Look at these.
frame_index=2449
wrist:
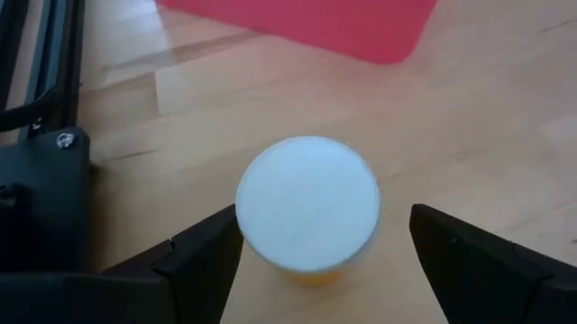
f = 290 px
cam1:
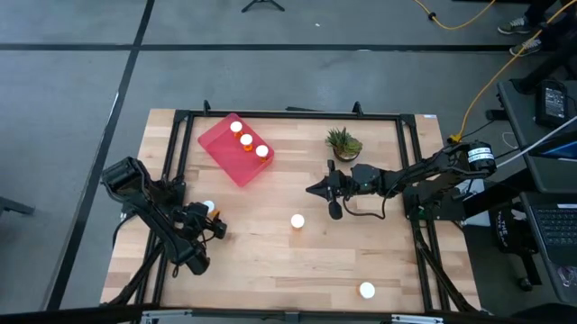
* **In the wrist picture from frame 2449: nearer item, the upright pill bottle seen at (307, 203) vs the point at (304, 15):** the upright pill bottle seen at (307, 203)
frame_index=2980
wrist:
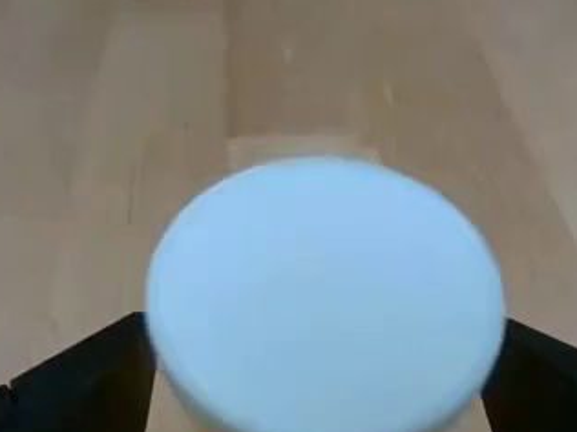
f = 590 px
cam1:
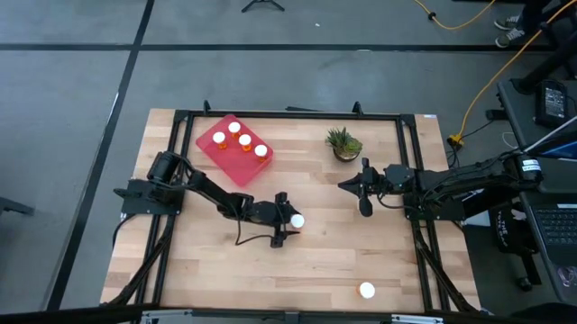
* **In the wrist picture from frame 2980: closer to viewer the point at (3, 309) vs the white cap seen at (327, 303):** the white cap seen at (327, 303)
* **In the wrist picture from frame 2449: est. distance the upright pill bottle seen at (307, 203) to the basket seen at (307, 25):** 17.0 cm
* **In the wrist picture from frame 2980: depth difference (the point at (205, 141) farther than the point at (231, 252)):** 11.3 cm
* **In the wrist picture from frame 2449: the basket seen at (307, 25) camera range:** 21.3 cm
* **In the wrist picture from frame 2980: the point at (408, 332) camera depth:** 6.9 cm
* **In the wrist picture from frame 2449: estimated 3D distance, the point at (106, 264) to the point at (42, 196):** 4.8 cm
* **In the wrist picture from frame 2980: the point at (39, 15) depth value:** 24.0 cm
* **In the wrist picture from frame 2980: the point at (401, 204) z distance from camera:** 8.2 cm
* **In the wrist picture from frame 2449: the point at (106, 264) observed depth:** 14.9 cm
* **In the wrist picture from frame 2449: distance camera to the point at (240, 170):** 16.9 cm
